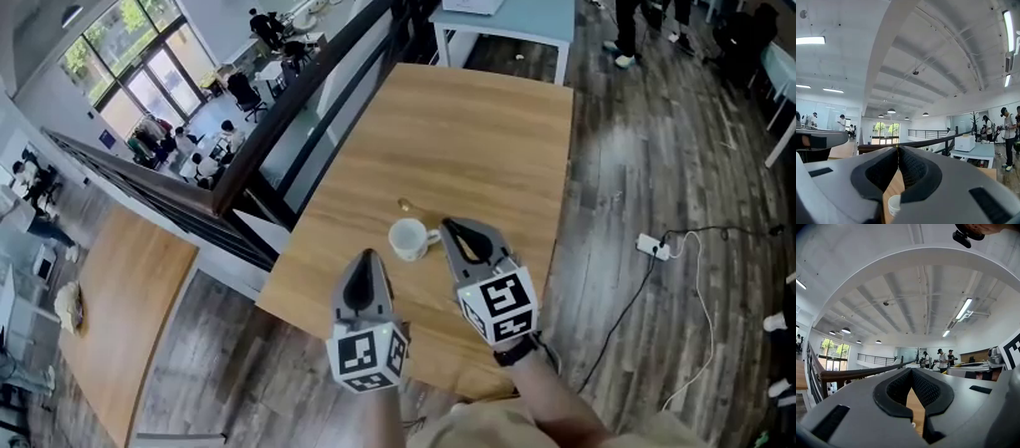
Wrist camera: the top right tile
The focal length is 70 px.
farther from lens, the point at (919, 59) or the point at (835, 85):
the point at (835, 85)
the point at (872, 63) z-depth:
0.92 meters
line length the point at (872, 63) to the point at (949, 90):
5.14 meters
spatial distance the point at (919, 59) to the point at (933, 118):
4.93 meters
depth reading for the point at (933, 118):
6.22 meters
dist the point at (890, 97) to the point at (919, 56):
3.64 meters
